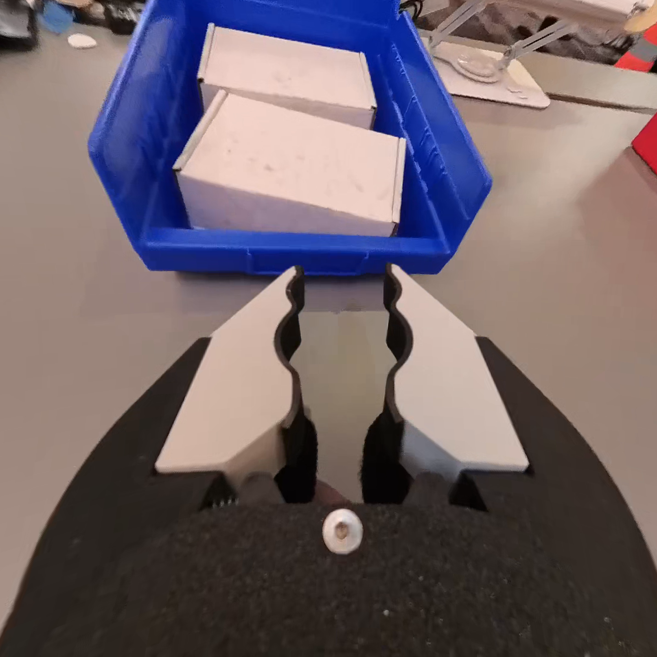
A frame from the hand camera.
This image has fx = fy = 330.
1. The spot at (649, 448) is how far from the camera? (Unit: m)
0.234 metres.
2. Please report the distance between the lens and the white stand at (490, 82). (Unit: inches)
Approximately 18.1 inches.
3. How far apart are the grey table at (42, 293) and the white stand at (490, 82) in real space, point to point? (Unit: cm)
Just about 60.7 centimetres.
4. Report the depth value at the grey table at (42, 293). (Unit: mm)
Estimated at 223 millimetres.
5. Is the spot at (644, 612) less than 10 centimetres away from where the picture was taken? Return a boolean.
true
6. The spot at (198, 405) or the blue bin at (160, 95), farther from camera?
Probably the blue bin at (160, 95).
